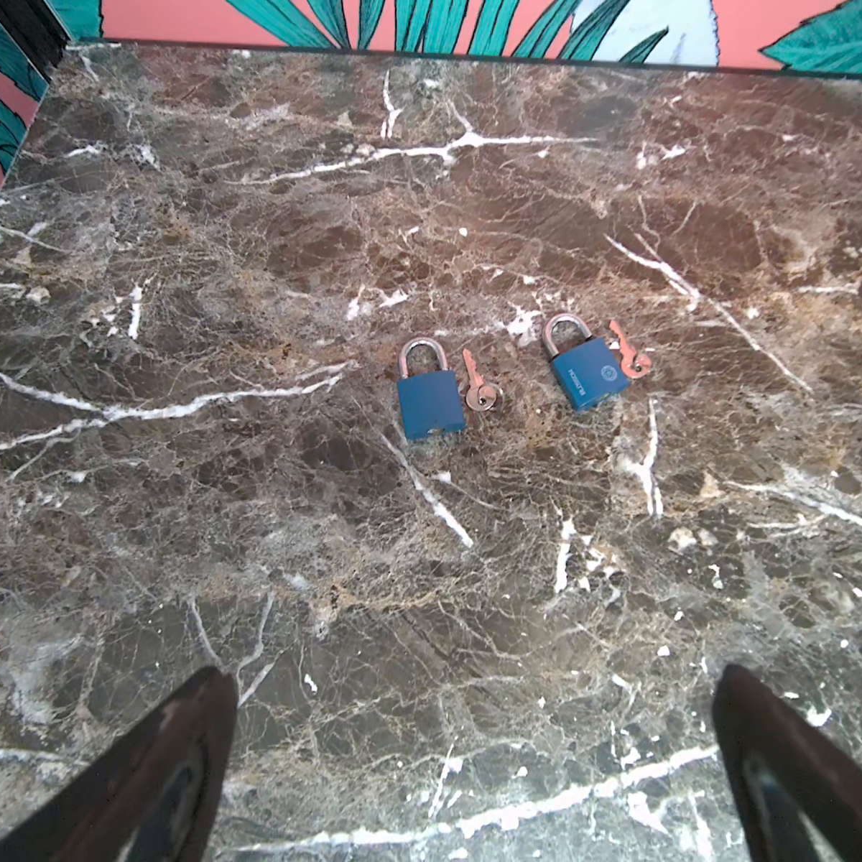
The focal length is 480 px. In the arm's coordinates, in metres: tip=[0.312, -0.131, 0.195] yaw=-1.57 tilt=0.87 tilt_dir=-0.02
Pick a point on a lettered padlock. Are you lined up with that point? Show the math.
Lettered padlock: at (590, 374)
Where the gripper would land, going straight down: (456, 657)
Error right in the image: about 0.082 m
Error up in the image: about 0.150 m
Image right, in the arm's axes = (cos(yaw), sin(yaw)) = (cos(-1.57), sin(-1.57)) = (0.001, -1.000)
Image up, in the arm's axes = (-sin(yaw), cos(yaw)) = (1.000, 0.001)
Move = error right * image right + error up * image up = 0.082 * (0.001, -1.000) + 0.150 * (1.000, 0.001) = (0.150, -0.082) m
New position = tip + move = (0.312, -0.131) + (0.150, -0.082) = (0.462, -0.213) m
Distance to move = sqrt(0.150^2 + (-0.082)^2) = 0.171 m
Lined up (within 0.02 m)? 0.171 >= 0.02, so no
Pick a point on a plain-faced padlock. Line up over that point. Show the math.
Plain-faced padlock: at (429, 406)
Where the gripper would land, going straight down: (456, 657)
Error right in the image: about -0.018 m
Error up in the image: about 0.131 m
Image right, in the arm's axes = (cos(yaw), sin(yaw)) = (cos(-1.57), sin(-1.57)) = (0.001, -1.000)
Image up, in the arm's axes = (-sin(yaw), cos(yaw)) = (1.000, 0.001)
Move = error right * image right + error up * image up = -0.018 * (0.001, -1.000) + 0.131 * (1.000, 0.001) = (0.131, 0.018) m
New position = tip + move = (0.312, -0.131) + (0.131, 0.018) = (0.443, -0.113) m
Distance to move = sqrt(0.131^2 + 0.018^2) = 0.132 m
Lined up already (within 0.02 m)? 0.132 >= 0.02, so no
